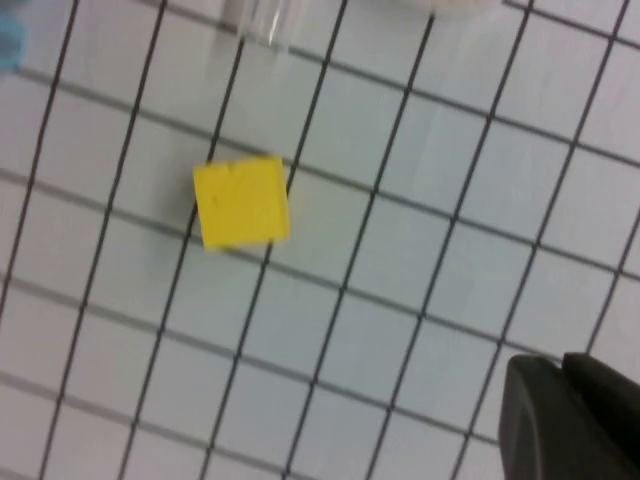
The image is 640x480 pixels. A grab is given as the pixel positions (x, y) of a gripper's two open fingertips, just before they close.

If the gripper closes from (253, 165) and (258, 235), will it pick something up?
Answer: No

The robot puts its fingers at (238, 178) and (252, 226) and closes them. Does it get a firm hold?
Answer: No

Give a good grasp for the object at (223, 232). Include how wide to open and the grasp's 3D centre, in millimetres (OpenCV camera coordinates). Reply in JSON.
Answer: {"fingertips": [[186, 207], [312, 195]], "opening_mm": 61, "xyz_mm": [-35, -22, 291]}

